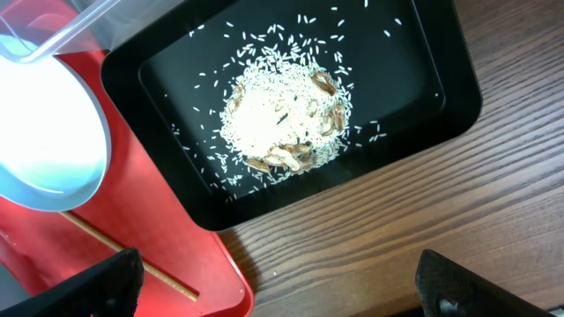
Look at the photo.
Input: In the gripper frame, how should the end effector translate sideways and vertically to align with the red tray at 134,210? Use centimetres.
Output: 17.1 cm to the left, then 12.3 cm down
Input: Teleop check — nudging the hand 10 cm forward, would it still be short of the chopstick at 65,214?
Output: yep
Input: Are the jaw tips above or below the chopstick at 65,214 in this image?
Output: below
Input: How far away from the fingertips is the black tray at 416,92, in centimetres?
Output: approximately 21.9 cm
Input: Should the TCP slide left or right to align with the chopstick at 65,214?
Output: left
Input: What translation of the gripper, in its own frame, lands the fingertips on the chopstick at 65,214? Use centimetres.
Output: 26.1 cm to the left, then 13.4 cm down, then 21.0 cm forward
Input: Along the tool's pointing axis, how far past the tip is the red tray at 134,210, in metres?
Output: approximately 0.204 m
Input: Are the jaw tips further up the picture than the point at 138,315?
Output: yep
